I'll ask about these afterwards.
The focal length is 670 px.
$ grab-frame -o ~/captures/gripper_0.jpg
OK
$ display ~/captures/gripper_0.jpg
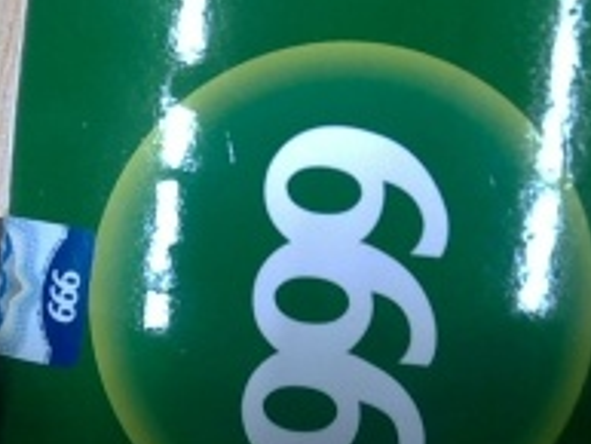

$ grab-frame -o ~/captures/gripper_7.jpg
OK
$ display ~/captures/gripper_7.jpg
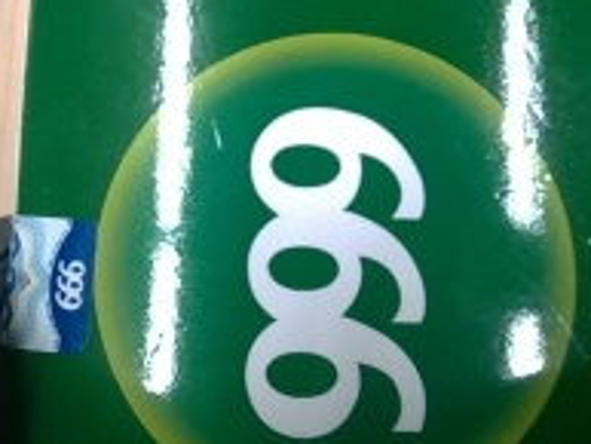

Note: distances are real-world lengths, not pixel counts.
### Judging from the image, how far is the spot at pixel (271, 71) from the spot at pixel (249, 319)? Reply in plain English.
The 3D distance between the spot at pixel (271, 71) and the spot at pixel (249, 319) comes to 0.028 meters.

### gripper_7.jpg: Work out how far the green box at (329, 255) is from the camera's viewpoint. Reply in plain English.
The green box at (329, 255) sits 0.074 meters from the camera.

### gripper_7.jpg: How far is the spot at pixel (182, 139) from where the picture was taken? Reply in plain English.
The spot at pixel (182, 139) has a depth from the camera of 0.074 meters.

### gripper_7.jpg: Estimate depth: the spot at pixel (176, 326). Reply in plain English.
Relative to the camera, the spot at pixel (176, 326) sits at a depth of 0.073 meters.

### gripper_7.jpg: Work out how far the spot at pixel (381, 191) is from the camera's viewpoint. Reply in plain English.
The camera is separated from the spot at pixel (381, 191) by 0.075 meters.

